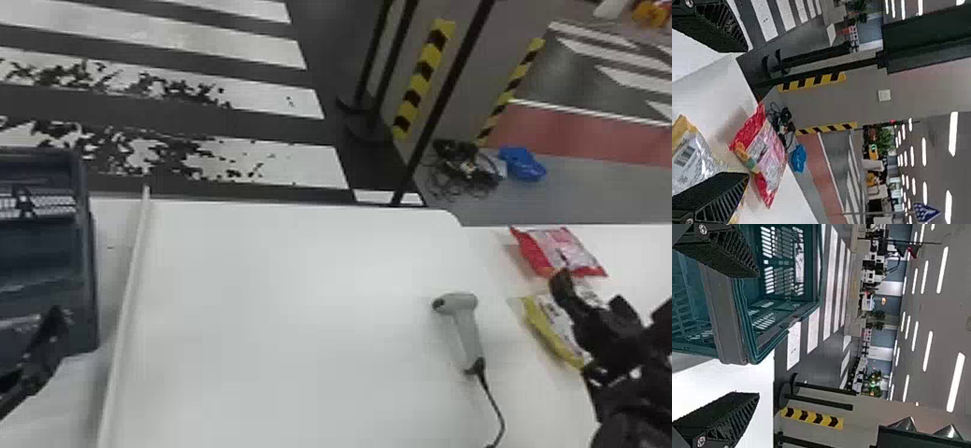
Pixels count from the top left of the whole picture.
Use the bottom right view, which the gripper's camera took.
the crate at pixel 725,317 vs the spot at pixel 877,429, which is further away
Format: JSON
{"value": "spot at pixel 877,429"}
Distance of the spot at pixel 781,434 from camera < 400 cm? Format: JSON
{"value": true}
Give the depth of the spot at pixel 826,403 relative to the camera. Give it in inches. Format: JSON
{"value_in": 94.6}
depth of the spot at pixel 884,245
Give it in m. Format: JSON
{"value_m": 8.955}
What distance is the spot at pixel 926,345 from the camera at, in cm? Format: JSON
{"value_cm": 621.0}
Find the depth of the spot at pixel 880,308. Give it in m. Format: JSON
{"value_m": 13.490}
